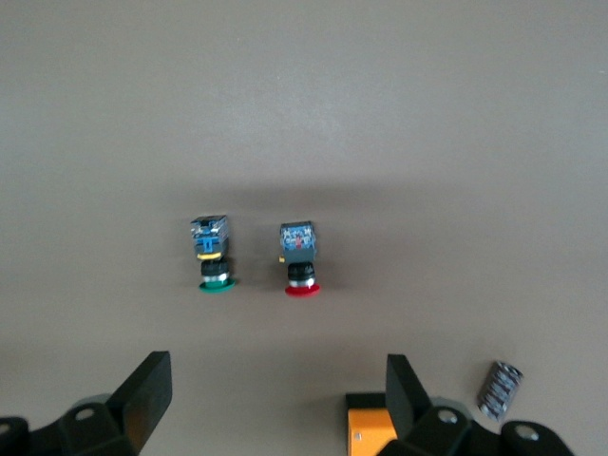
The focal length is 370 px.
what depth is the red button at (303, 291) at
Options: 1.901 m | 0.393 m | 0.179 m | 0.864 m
0.393 m
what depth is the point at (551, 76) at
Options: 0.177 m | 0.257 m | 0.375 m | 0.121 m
0.375 m
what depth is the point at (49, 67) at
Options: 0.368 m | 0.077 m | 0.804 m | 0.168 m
0.368 m
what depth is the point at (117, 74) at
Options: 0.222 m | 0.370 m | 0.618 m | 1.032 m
0.370 m
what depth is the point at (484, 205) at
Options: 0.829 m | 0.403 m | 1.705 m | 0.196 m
0.403 m
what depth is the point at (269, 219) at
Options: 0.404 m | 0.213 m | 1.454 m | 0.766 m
0.404 m
